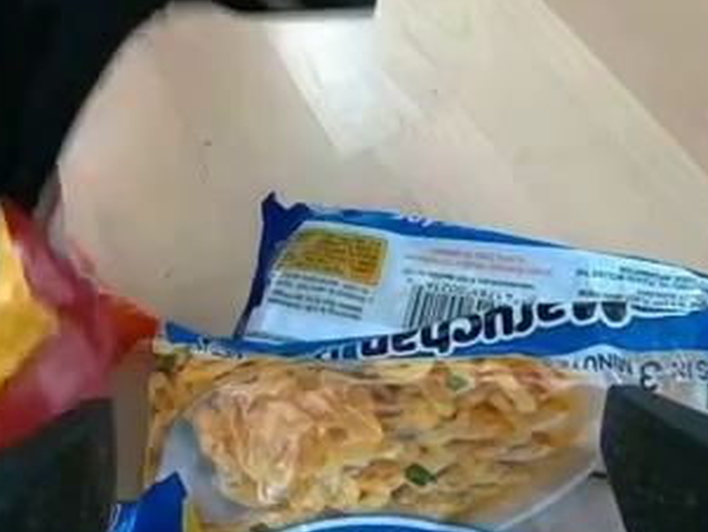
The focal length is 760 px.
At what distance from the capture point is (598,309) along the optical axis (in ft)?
0.497

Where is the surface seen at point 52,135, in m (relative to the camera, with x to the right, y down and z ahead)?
(-0.066, -0.028, 0.162)

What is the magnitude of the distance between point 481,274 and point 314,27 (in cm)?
16.1

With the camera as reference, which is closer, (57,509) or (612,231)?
(57,509)

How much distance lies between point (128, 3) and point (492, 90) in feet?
0.511

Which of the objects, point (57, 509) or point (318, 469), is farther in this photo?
point (318, 469)

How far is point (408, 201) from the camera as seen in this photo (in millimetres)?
268

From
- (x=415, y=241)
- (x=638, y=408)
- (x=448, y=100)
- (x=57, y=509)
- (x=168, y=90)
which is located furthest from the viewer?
(x=168, y=90)

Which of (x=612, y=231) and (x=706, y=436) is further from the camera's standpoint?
(x=612, y=231)

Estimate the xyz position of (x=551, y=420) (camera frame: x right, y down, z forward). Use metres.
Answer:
(0.036, 0.028, 0.143)

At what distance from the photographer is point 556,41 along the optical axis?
0.287 meters

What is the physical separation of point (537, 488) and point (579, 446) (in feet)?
0.038

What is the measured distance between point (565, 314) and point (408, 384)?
1.32 inches

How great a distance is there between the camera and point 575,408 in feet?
0.466

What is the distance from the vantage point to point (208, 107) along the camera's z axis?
31.6 cm

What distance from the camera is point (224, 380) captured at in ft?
0.527

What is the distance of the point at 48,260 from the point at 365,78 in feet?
0.577

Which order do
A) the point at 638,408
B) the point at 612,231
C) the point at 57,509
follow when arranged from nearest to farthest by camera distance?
the point at 57,509
the point at 638,408
the point at 612,231

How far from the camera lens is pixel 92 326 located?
0.523 feet

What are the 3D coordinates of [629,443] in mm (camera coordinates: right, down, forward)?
(36, 23, 102)

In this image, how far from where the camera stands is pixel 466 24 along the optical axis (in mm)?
303

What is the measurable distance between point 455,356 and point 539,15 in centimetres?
18.8

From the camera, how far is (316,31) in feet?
1.055
